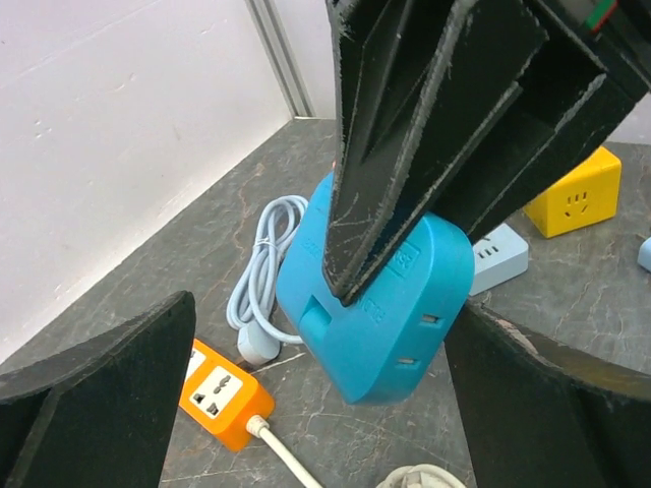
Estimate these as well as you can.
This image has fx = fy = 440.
Fingers closer to the white power strip @ (x=500, y=249) or the blue plug?
Answer: blue plug
Find: distance between gripper tips and the yellow cube. I need it in centimeters. Just the number.
Answer: 29.4
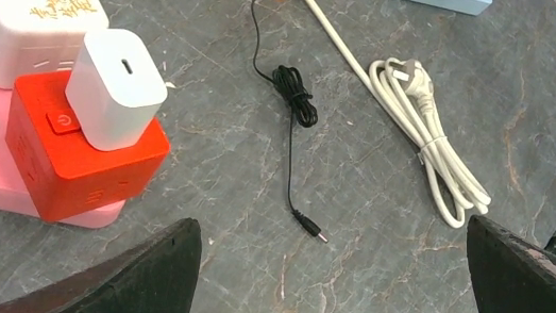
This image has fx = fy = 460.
Fingers closer to the white charger @ (x=116, y=91) or the white cube @ (x=28, y=3)?
Answer: white charger
